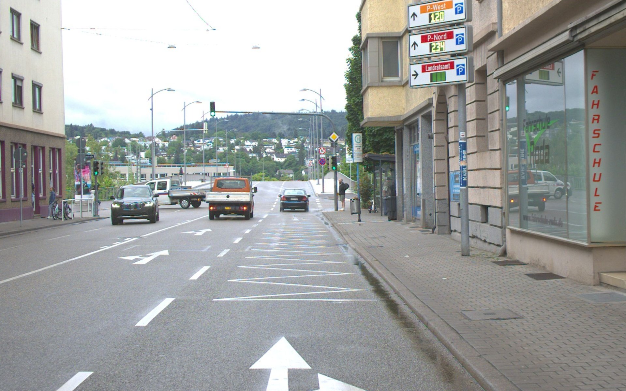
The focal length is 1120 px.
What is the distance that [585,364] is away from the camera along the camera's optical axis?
9.34m

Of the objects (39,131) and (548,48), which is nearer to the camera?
(548,48)

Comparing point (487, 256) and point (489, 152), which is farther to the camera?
point (489, 152)

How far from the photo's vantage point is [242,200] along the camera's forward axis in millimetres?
52091

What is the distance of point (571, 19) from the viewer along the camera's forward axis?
1557 cm

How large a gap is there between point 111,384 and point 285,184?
2188 inches

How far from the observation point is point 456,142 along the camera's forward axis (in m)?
30.2

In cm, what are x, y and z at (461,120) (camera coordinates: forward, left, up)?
(2693, -362, 171)

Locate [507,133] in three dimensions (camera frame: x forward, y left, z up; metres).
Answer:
(20.88, -3.67, 1.08)

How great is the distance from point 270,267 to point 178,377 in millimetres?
12218

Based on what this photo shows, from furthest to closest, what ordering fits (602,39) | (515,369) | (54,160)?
(54,160) > (602,39) > (515,369)

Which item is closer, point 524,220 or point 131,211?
point 524,220

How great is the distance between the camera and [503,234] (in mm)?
21305

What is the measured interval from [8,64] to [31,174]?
6794 mm

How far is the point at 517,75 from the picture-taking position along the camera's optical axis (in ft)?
60.7

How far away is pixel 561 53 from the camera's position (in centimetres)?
1519

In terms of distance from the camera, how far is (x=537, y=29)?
1698 cm

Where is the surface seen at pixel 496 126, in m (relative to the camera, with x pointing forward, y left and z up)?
(23.22, -3.86, 1.34)

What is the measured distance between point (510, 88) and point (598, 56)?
6.13 metres

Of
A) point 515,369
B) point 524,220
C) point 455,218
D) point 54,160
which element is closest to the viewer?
point 515,369

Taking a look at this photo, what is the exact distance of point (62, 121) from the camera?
60.1 meters

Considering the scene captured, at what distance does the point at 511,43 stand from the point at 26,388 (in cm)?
1369

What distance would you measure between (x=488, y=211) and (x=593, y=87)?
8.90m
